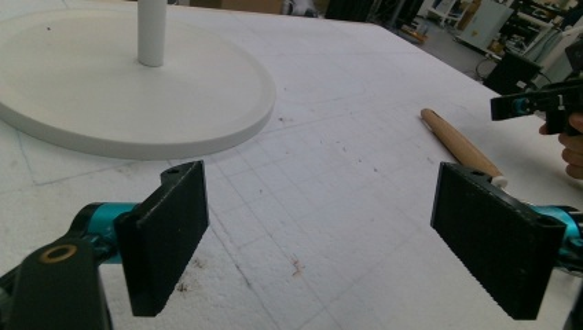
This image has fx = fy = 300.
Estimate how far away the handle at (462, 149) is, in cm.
28.6
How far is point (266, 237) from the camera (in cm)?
16.5
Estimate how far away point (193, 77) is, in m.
0.244
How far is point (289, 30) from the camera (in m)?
0.447
